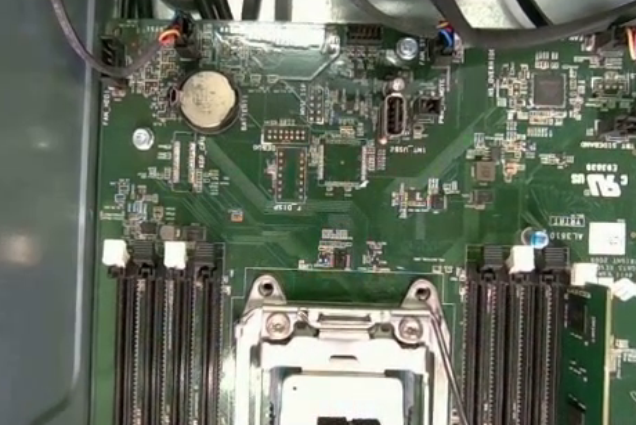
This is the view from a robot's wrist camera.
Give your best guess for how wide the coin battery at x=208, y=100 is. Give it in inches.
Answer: 0.8
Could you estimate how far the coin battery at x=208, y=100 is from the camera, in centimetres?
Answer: 19.2
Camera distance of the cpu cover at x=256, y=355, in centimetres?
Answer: 19.3
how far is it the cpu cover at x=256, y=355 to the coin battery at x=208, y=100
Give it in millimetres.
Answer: 91
